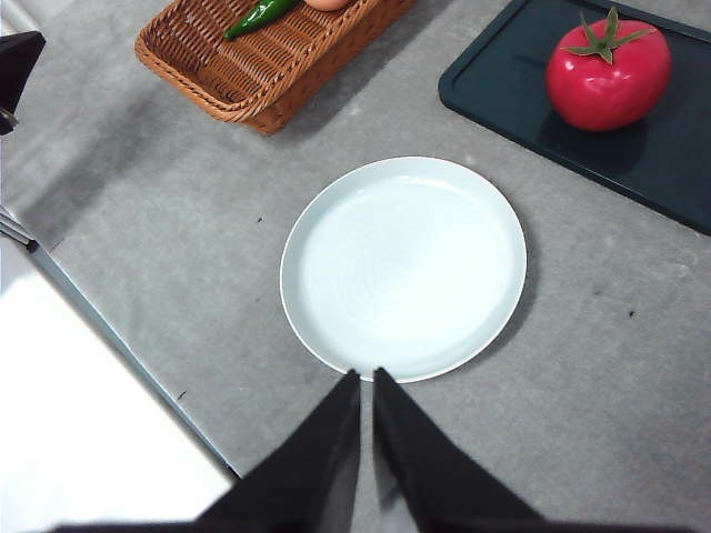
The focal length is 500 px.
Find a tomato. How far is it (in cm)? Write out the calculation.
Position in the image: (608, 76)
Opposite edges: (553, 50), (661, 97)
Span in pixels = √((661 - 553)² + (97 - 50)²) = 118 px
Physical span ≈ 8.2 cm
Depth = focal length × physical span / span in pixels = 500 × 8.2 / 118 = 34.7 cm
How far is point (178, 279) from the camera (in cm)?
44.0
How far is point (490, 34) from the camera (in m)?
0.463
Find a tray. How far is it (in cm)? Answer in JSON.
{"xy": [656, 156], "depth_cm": 37.5}
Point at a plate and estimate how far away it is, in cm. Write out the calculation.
Position in the image: (402, 268)
Opposite edges: (285, 248), (523, 288)
Span in pixels = √((523 - 285)² + (288 - 248)²) = 241 px
Physical span ≈ 18.6 cm
Depth = focal length × physical span / span in pixels = 500 × 18.6 / 241 = 38.6 cm
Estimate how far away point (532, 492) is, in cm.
30.6
